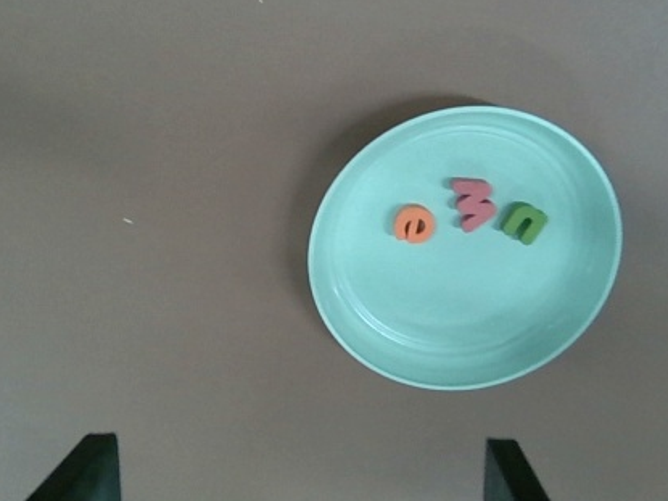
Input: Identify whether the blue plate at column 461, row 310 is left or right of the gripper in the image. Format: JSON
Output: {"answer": "right"}
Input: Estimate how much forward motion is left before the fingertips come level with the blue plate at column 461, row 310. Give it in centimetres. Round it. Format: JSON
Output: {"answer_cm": 27}
